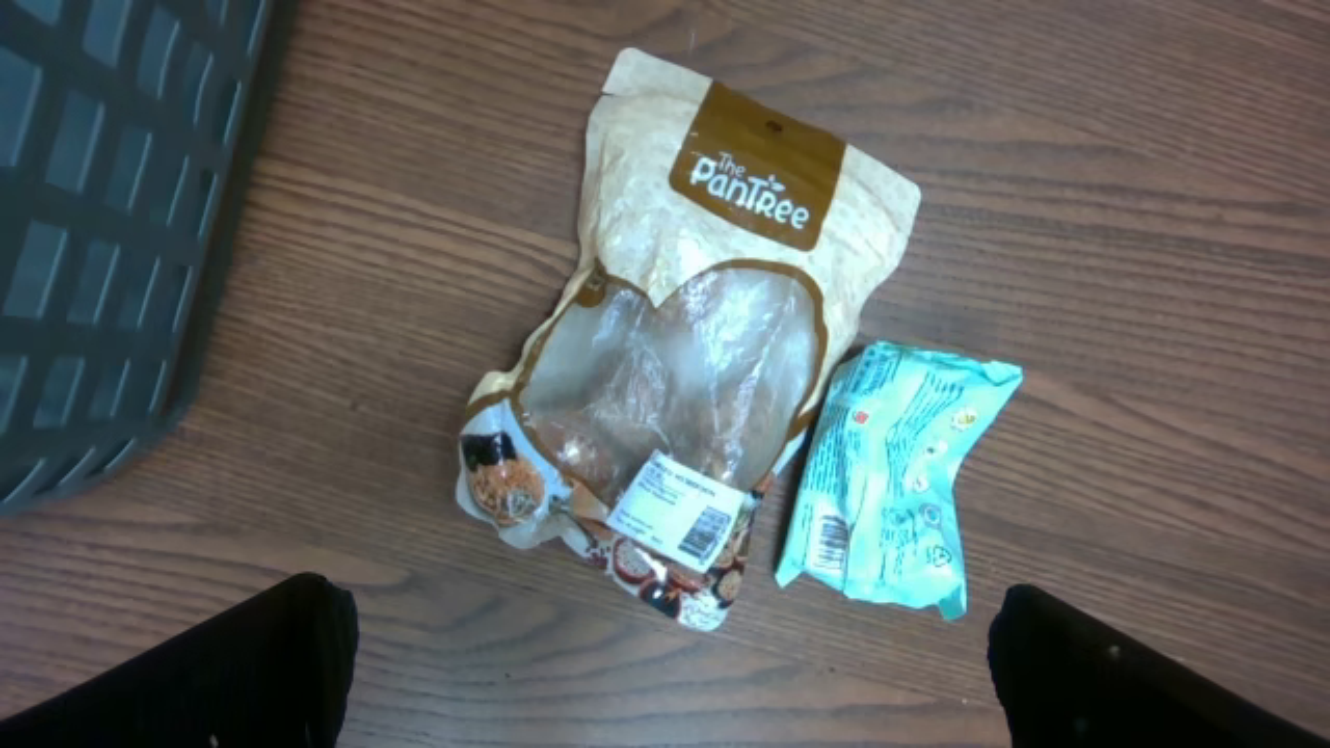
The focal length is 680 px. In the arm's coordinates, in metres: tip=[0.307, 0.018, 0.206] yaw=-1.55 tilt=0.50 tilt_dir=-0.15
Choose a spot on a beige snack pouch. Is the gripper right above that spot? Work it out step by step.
Beige snack pouch: at (630, 439)
Where the gripper would land: (622, 473)
Offset right in the picture ≈ 0.002 m
Offset up in the picture ≈ 0.014 m
Picture right, in the arm's axes = (cos(yaw), sin(yaw)) = (cos(-1.55), sin(-1.55)) = (0.021, -1.000)
Picture up, in the arm's axes = (-sin(yaw), cos(yaw)) = (1.000, 0.021)
Move = offset right × picture right + offset up × picture up = 0.002 × (0.021, -1.000) + 0.014 × (1.000, 0.021) = (0.014, -0.002) m
Goal = tip + move = (0.307, 0.018) + (0.014, -0.002) = (0.321, 0.016) m
Distance to move = √(0.014² + (-0.002)²) = 0.014 m
Lined up (within 0.02 m)? 0.014 < 0.02, so yes
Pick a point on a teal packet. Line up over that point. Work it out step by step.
Teal packet: at (917, 402)
Where the gripper would land: (622, 473)
Offset right in the picture ≈ 0.124 m
Offset up in the picture ≈ 0.030 m
Picture right, in the arm's axes = (cos(yaw), sin(yaw)) = (cos(-1.55), sin(-1.55)) = (0.021, -1.000)
Picture up, in the arm's axes = (-sin(yaw), cos(yaw)) = (1.000, 0.021)
Move = offset right × picture right + offset up × picture up = 0.124 × (0.021, -1.000) + 0.030 × (1.000, 0.021) = (0.033, -0.123) m
Goal = tip + move = (0.307, 0.018) + (0.033, -0.123) = (0.340, -0.105) m
Distance to move = √(0.033² + (-0.123)²) = 0.127 m
Lined up before the move (within 0.02 m)? 0.127 ≥ 0.02, so no
